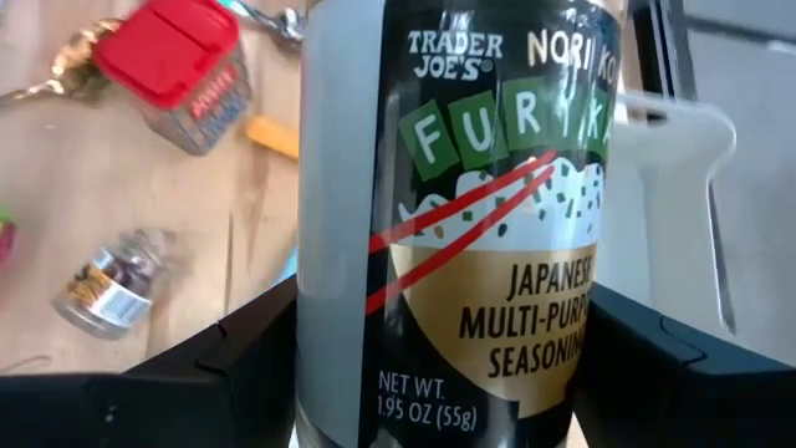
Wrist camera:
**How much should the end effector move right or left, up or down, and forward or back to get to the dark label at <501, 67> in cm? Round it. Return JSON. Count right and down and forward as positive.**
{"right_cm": 0, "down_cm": -6, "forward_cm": -3}

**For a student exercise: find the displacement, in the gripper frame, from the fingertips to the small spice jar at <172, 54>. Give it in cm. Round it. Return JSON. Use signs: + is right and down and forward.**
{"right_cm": -13, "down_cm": -6, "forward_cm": 13}

